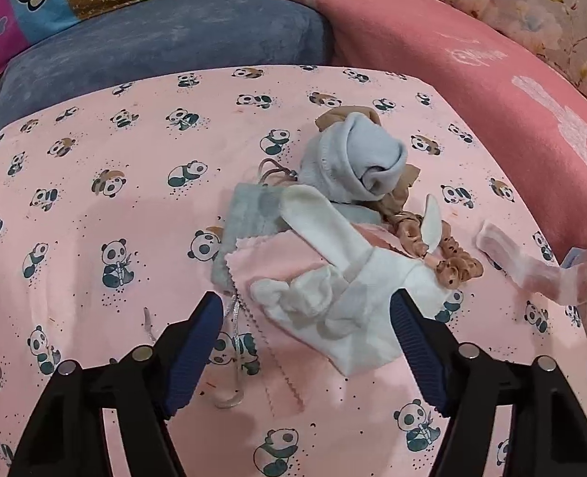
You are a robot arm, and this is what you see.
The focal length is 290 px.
Query: How far does the pink cloth at pixel (273,263) sit from the spot at (114,257)?
(A) 115.6 centimetres
(B) 11.3 centimetres
(C) 53.2 centimetres
(D) 24.5 centimetres
Result: B
Query: How far does the spot at (114,316) sit from the spot at (287,310)?
(A) 3.3 centimetres
(B) 10.9 centimetres
(C) 4.9 centimetres
(D) 7.3 centimetres
Result: B
Query: How far does the white sock at pixel (349,310) sit from the spot at (419,192)?
(A) 14.4 centimetres
(B) 8.2 centimetres
Result: A
Query: How far does the spot at (429,175) sit from the spot at (134,52)?
(A) 164.7 centimetres
(B) 45.2 centimetres
(C) 86.3 centimetres
Result: B
